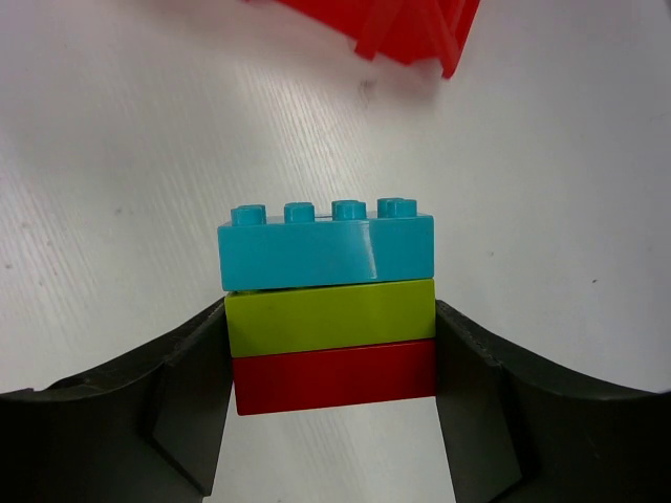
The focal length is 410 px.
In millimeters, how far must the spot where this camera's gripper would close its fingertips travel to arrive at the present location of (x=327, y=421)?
144

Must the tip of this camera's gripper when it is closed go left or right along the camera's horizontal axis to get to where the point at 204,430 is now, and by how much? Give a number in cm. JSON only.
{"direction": "left", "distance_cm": 3.3}

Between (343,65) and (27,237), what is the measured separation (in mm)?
222

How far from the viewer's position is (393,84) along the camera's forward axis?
0.918ft

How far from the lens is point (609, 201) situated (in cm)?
30.2

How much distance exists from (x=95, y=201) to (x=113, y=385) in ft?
0.683

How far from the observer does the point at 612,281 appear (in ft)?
0.982

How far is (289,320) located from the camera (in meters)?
0.122

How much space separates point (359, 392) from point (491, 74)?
0.258 meters

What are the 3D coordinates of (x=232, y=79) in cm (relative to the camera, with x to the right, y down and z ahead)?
(-6.4, -10.9, 26.3)

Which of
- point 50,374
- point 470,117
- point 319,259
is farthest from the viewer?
point 470,117

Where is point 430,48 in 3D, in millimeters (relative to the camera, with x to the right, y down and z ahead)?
(60, -122, 248)

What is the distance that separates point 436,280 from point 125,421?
23.5 centimetres

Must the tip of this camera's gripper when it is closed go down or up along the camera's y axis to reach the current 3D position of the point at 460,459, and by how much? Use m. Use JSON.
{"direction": "down", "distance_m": 0.033}

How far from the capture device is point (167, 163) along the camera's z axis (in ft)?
0.834

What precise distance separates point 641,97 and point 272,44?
278 mm

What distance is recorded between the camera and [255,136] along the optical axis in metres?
0.263

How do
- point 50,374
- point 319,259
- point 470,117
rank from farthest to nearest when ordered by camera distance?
point 470,117 → point 50,374 → point 319,259

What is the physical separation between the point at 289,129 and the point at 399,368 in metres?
0.188

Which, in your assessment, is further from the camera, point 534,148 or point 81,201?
point 534,148

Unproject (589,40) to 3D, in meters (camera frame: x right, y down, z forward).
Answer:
(0.193, -0.157, 0.306)

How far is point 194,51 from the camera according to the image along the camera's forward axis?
0.260m

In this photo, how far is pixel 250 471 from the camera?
25.3 centimetres

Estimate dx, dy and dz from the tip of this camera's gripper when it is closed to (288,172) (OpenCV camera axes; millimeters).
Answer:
(-28, -71, 117)

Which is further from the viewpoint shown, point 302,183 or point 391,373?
point 302,183

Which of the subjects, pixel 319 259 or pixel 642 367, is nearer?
pixel 319 259

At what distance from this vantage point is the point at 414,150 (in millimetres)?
280
